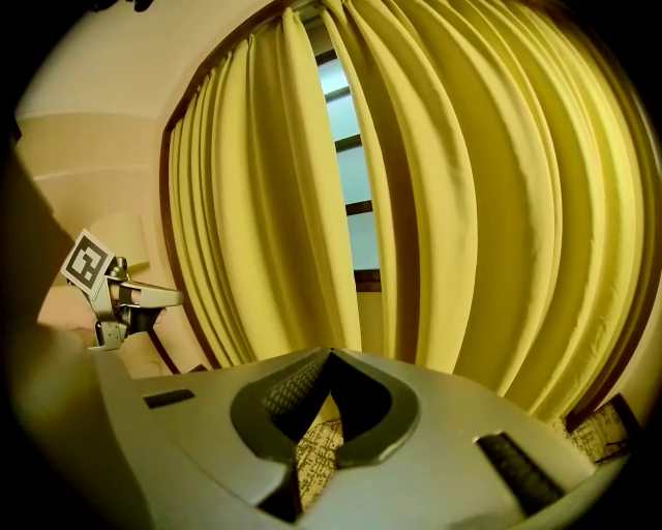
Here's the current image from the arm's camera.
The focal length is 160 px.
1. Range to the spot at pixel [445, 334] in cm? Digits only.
35.7
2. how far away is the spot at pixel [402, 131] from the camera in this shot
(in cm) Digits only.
30.6
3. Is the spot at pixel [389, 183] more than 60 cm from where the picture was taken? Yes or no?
no
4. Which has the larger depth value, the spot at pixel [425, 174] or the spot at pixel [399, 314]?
spot at pixel [399, 314]
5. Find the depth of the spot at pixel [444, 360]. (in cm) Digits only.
37.2
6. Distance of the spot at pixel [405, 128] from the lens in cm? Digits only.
29.7
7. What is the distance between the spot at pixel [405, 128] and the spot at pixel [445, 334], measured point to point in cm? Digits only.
55.3
